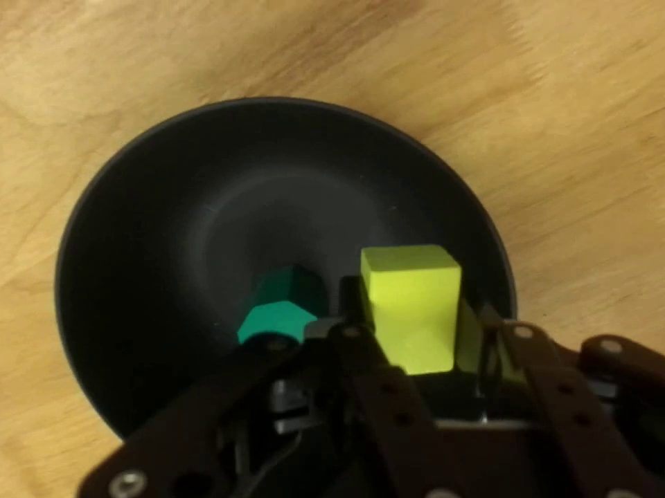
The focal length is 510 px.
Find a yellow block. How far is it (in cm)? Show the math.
Pixel: (418, 319)
Edges: (410, 245), (417, 374)
Apparent size = sqrt((417 - 410)**2 + (374 - 245)**2) = 129 px
Real size ~ 4.2 cm
Distance = focal length * real size / apparent size = 510 * 4.2 / 129 = 16.6 cm
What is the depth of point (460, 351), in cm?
15.5
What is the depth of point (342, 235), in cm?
24.3
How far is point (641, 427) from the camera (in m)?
0.117
